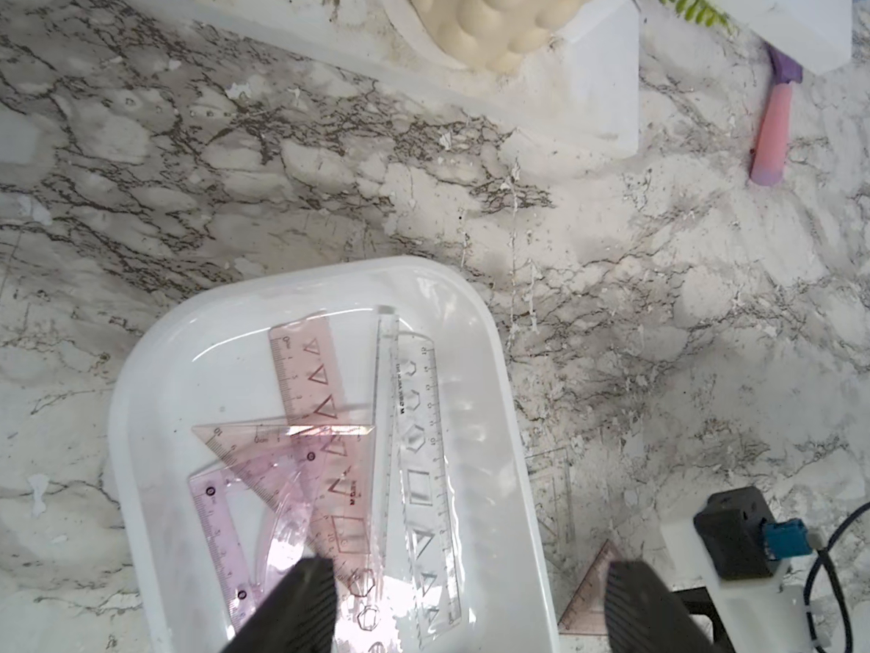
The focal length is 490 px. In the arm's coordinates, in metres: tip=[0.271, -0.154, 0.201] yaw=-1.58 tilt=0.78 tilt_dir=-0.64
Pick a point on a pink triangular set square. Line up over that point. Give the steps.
Pink triangular set square: at (285, 457)
Going straight down, the gripper lands at: (287, 451)
Gap right in the picture ~ -0.001 m
Gap up in the picture ~ -0.002 m
Picture right, in the arm's axes = (cos(yaw), sin(yaw)) = (cos(-1.58), sin(-1.58)) = (-0.009, -1.000)
Picture up, in the arm's axes = (-sin(yaw), cos(yaw)) = (1.000, -0.009)
Move = gap right * picture right + gap up * picture up = -0.001 * (-0.009, -1.000) + (-0.002) * (1.000, -0.009) = (-0.002, 0.001) m
Target = tip + move = (0.271, -0.154) + (-0.002, 0.001) = (0.269, -0.153) m
Distance to move = sqrt((-0.002)**2 + 0.001**2) = 0.002 m
Lined up already (within 0.02 m)? 0.002 < 0.02, so yes
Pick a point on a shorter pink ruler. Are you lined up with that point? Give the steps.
Shorter pink ruler: at (216, 531)
Going straight down, the gripper lands at: (287, 451)
Gap right in the picture ~ -0.031 m
Gap up in the picture ~ -0.032 m
Picture right, in the arm's axes = (cos(yaw), sin(yaw)) = (cos(-1.58), sin(-1.58)) = (-0.009, -1.000)
Picture up, in the arm's axes = (-sin(yaw), cos(yaw)) = (1.000, -0.009)
Move = gap right * picture right + gap up * picture up = -0.031 * (-0.009, -1.000) + (-0.032) * (1.000, -0.009) = (-0.032, 0.031) m
Target = tip + move = (0.271, -0.154) + (-0.032, 0.031) = (0.239, -0.123) m
Distance to move = sqrt((-0.032)**2 + 0.031**2) = 0.045 m
Lined up (within 0.02 m)? 0.045 >= 0.02, so no
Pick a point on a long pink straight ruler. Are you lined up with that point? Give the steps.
Long pink straight ruler: at (300, 372)
Going straight down, the gripper lands at: (287, 451)
Gap right in the picture ~ 0.005 m
Gap up in the picture ~ 0.038 m
Picture right, in the arm's axes = (cos(yaw), sin(yaw)) = (cos(-1.58), sin(-1.58)) = (-0.009, -1.000)
Picture up, in the arm's axes = (-sin(yaw), cos(yaw)) = (1.000, -0.009)
Move = gap right * picture right + gap up * picture up = 0.005 * (-0.009, -1.000) + 0.038 * (1.000, -0.009) = (0.038, -0.005) m
Target = tip + move = (0.271, -0.154) + (0.038, -0.005) = (0.309, -0.159) m
Distance to move = sqrt(0.038**2 + (-0.005)**2) = 0.038 m
Lined up (within 0.02 m)? 0.038 >= 0.02, so no
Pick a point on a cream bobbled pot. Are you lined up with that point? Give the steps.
Cream bobbled pot: at (481, 20)
Going straight down, the gripper lands at: (287, 451)
Gap right in the picture ~ 0.079 m
Gap up in the picture ~ 0.213 m
Picture right, in the arm's axes = (cos(yaw), sin(yaw)) = (cos(-1.58), sin(-1.58)) = (-0.009, -1.000)
Picture up, in the arm's axes = (-sin(yaw), cos(yaw)) = (1.000, -0.009)
Move = gap right * picture right + gap up * picture up = 0.079 * (-0.009, -1.000) + 0.213 * (1.000, -0.009) = (0.212, -0.081) m
Target = tip + move = (0.271, -0.154) + (0.212, -0.081) = (0.483, -0.235) m
Distance to move = sqrt(0.212**2 + (-0.081)**2) = 0.227 m
Lined up (within 0.02 m)? 0.227 >= 0.02, so no
